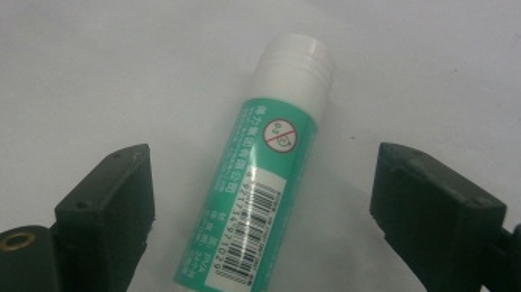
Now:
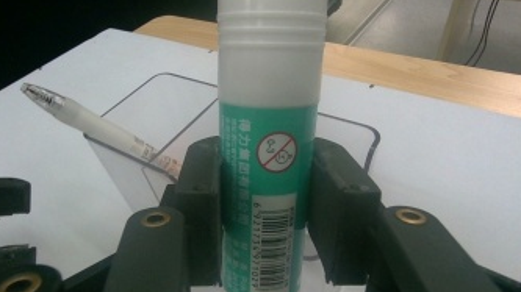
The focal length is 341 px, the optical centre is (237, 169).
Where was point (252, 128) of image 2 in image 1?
moved
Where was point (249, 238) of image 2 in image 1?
moved
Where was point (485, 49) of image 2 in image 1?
out of view
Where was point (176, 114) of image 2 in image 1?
out of view
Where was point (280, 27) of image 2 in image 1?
moved
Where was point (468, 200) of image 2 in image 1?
out of view
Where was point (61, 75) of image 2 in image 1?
out of view
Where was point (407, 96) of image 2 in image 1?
out of view
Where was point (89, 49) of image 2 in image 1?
out of view
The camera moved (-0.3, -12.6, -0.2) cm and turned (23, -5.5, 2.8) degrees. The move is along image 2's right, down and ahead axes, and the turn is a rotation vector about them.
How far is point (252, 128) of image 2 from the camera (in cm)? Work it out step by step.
Match in image 1: it moved, so can't triangulate
Depth ≈ 8.5 cm
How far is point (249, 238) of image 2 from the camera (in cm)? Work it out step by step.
Match in image 1: it moved, so can't triangulate
Depth ≈ 9.3 cm
